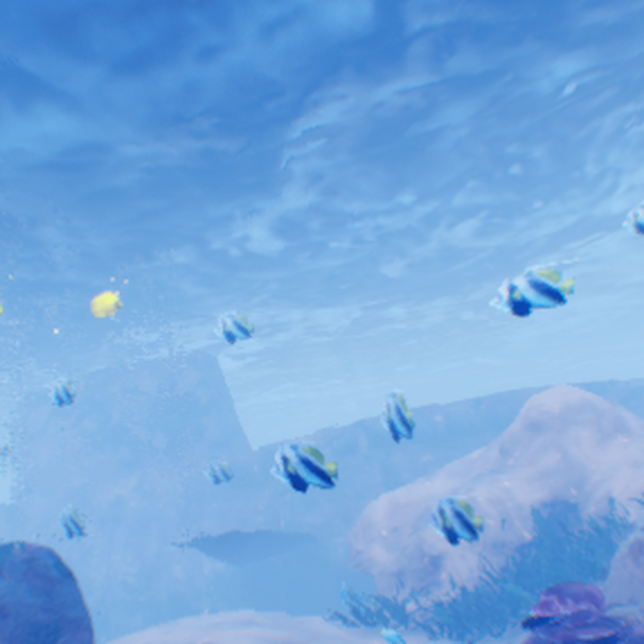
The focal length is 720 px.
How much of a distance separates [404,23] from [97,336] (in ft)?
68.6

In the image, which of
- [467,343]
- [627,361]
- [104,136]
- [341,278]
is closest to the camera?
[104,136]

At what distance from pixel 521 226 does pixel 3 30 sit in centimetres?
1971

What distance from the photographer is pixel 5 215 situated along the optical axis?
60.5ft

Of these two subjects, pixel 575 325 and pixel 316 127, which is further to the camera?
pixel 575 325

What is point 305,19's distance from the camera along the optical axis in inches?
536

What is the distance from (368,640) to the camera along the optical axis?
40.9 ft

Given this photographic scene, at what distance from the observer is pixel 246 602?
73.8 feet

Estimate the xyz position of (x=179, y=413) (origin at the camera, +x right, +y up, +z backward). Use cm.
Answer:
(-570, -370, -2790)

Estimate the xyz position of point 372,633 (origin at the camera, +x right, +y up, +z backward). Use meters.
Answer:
(0.92, -5.83, -12.95)

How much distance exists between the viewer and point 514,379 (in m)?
73.9

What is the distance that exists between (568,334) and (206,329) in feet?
99.1

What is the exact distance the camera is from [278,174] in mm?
19348

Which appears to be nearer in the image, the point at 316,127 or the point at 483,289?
the point at 316,127

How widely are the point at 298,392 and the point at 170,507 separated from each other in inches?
1273

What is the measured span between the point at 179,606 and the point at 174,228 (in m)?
12.3

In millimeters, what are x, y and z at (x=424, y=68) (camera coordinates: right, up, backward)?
(2096, 5239, -16002)

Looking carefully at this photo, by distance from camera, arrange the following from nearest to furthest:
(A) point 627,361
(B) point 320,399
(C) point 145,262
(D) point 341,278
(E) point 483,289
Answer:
(C) point 145,262 → (D) point 341,278 → (E) point 483,289 → (B) point 320,399 → (A) point 627,361

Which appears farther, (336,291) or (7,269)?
(336,291)

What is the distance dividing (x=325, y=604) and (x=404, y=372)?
35159 millimetres

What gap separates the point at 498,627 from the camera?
12458 mm

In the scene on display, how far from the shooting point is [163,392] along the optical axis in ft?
93.3

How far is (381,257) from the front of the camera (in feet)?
91.2
